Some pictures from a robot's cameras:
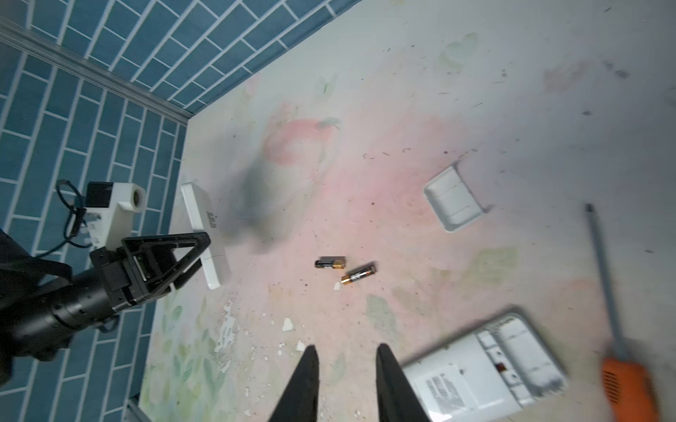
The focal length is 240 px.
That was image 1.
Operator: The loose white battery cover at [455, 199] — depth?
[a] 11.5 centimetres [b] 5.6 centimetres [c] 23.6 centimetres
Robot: c
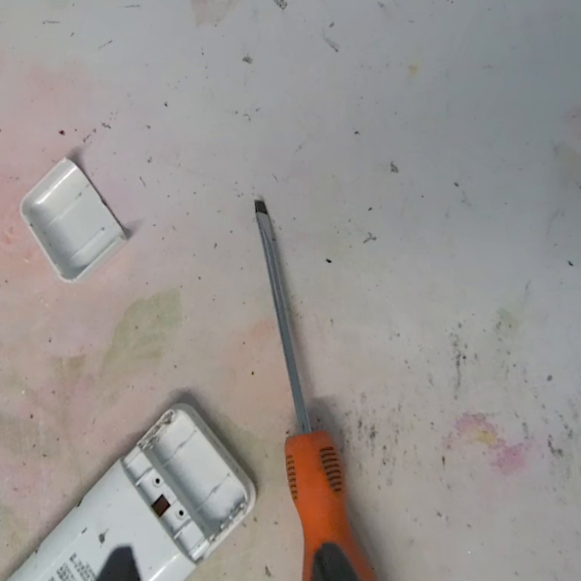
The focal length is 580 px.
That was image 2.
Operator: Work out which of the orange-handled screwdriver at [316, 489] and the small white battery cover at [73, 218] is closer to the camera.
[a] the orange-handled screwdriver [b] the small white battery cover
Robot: a
